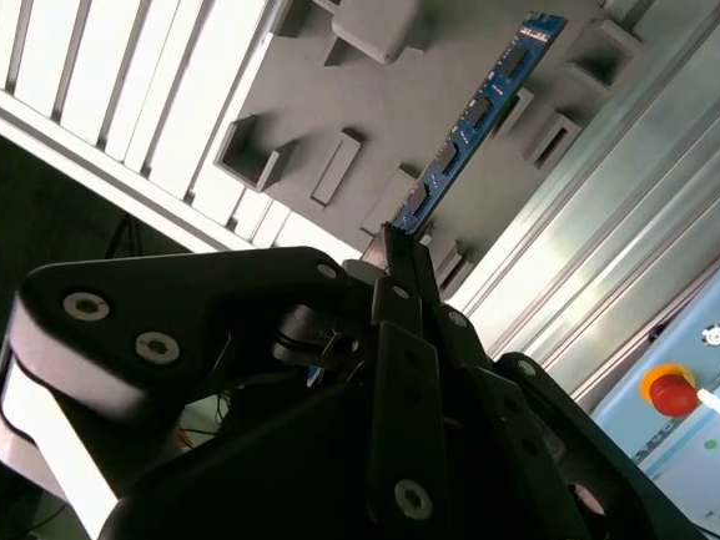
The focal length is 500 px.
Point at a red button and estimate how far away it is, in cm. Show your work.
Location: (673, 395)
Edges: (656, 379), (689, 412)
Size in pixels = sqrt((689 - 656)^2 + (412 - 379)^2) = 47 px
Actual size ≈ 3.1 cm
Depth = focal length * actual size / size in pixels = 500 * 3.1 / 47 = 33.0 cm
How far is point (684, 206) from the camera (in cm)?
33.7
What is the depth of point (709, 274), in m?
0.354
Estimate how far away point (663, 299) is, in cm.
36.7
